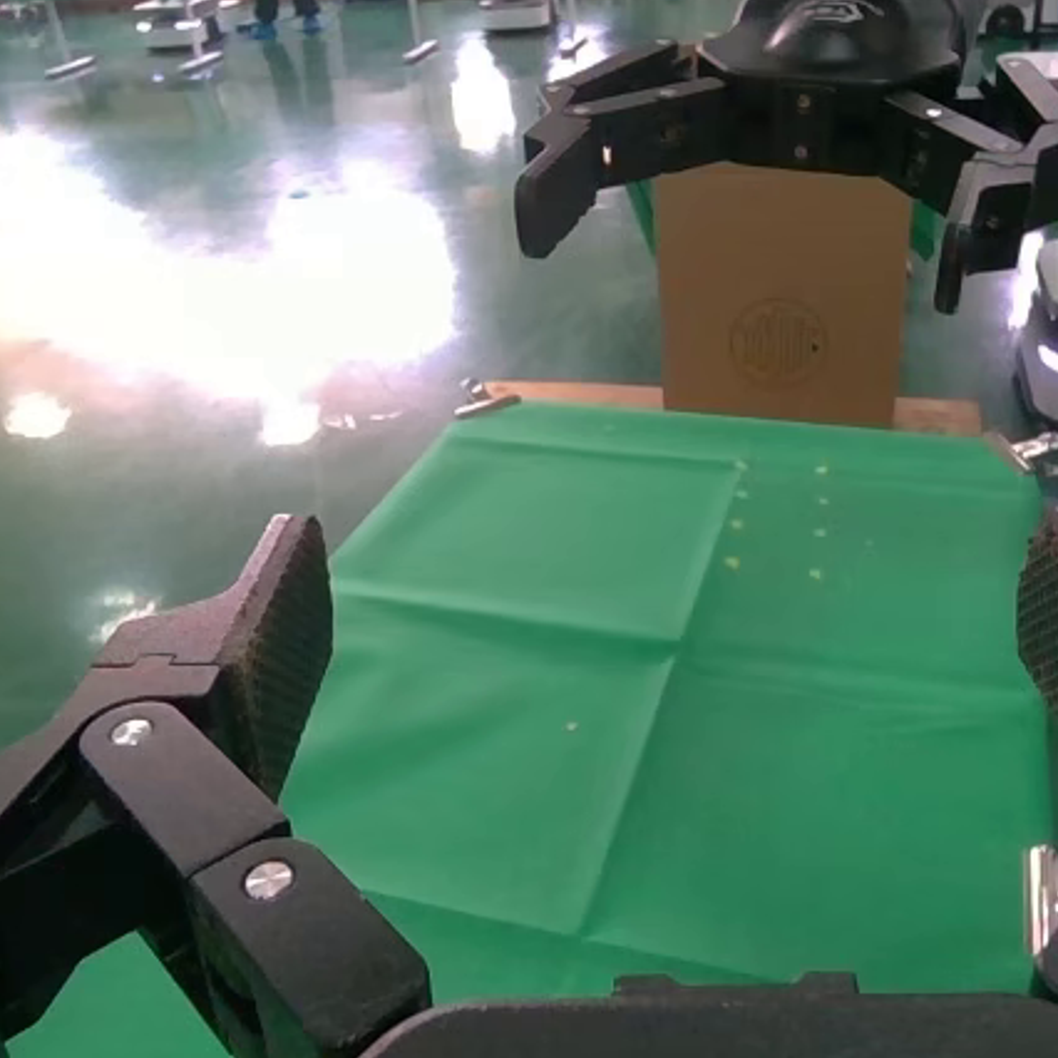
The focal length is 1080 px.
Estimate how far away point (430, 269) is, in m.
3.212
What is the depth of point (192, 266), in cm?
329.0
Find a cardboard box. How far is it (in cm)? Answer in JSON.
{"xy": [781, 239], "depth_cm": 161.2}
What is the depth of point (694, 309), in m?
1.690
